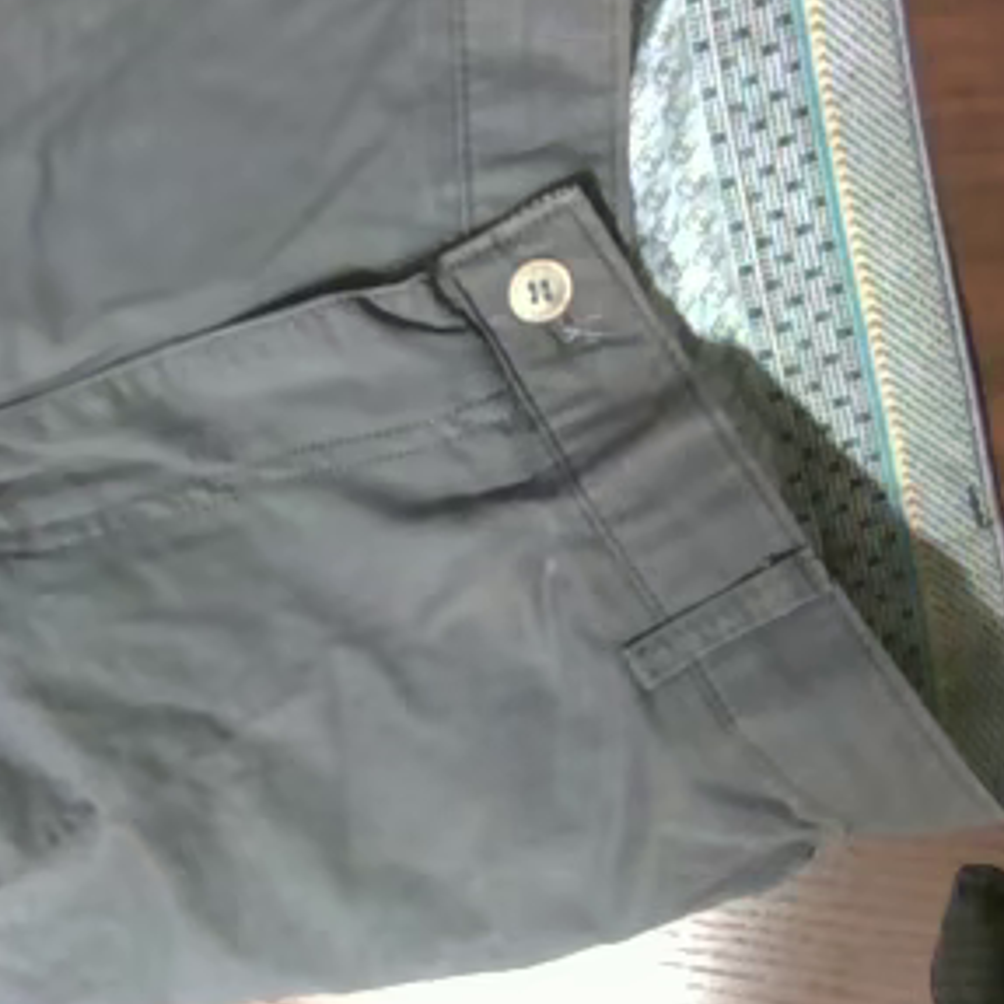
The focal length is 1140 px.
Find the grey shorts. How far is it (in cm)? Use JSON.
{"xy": [309, 662], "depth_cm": 31.9}
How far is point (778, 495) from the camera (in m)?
0.262
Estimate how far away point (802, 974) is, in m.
0.304
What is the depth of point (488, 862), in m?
0.312
